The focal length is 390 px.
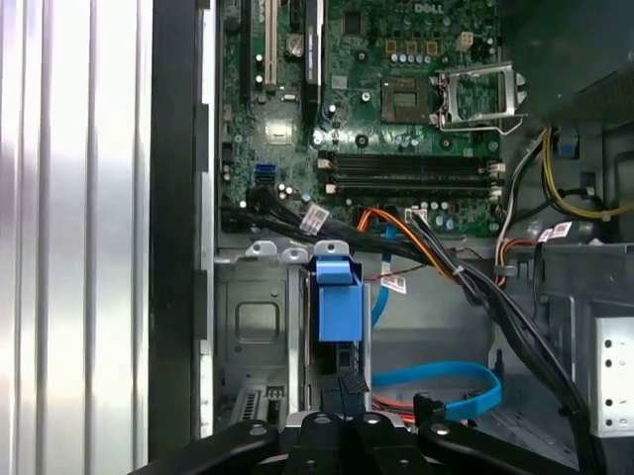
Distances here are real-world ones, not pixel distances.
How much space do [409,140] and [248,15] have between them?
17.4 cm

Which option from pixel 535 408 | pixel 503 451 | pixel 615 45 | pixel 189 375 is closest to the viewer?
pixel 503 451

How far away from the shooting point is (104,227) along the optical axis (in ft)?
1.107

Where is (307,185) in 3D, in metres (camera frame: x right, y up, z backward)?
(-0.007, 0.049, -0.333)

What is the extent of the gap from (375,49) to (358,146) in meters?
0.088

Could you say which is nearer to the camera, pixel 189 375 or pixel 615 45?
pixel 189 375

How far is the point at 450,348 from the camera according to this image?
14.09 inches

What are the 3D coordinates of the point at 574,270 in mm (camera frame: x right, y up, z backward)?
(172, -18, -258)

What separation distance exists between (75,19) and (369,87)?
267 mm

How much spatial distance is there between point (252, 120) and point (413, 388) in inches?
10.85

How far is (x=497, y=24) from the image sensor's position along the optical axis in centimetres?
35.0

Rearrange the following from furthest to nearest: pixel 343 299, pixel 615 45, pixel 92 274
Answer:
pixel 92 274, pixel 615 45, pixel 343 299

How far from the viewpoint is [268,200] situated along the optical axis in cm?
28.0

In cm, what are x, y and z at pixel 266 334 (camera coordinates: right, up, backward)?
(-4.2, -8.0, -34.2)

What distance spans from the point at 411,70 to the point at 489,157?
10.2cm

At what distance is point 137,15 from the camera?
0.346 m

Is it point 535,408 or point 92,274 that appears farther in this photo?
point 92,274

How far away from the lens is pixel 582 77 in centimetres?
26.1

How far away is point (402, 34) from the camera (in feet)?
1.127

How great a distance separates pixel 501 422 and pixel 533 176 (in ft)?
0.706

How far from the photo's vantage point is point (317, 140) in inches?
13.17

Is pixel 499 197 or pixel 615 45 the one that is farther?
pixel 499 197

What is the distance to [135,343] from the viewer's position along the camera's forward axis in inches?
13.18
